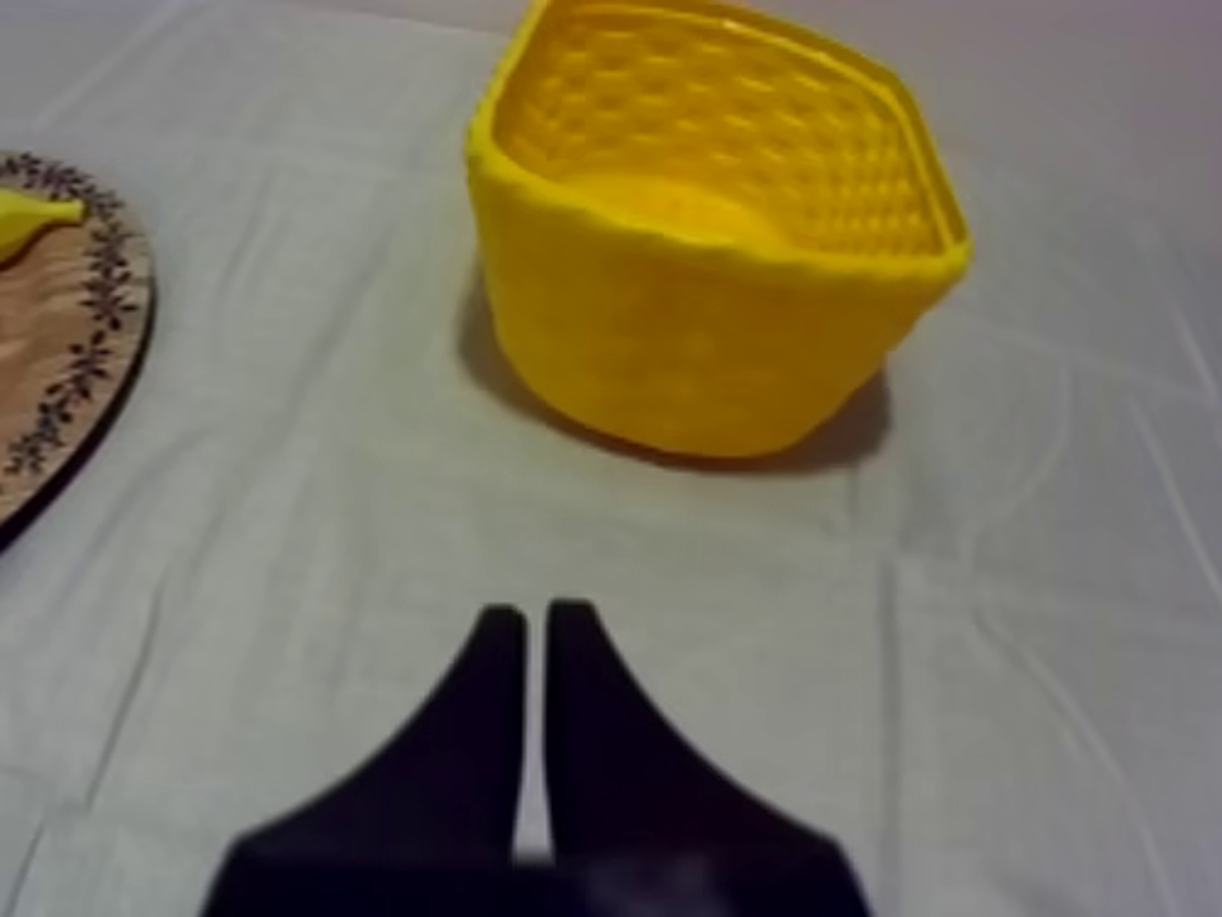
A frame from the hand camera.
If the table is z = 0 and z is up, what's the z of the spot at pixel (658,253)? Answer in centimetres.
10.0
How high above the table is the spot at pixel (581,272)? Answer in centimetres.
8.3
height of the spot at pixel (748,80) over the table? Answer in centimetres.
7.2
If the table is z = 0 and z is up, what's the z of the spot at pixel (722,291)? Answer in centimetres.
9.1
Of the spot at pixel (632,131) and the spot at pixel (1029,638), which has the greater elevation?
spot at pixel (632,131)
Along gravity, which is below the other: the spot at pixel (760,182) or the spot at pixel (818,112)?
spot at pixel (760,182)
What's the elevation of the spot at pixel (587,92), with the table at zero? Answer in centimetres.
5.3
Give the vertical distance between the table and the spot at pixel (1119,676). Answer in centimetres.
0.0
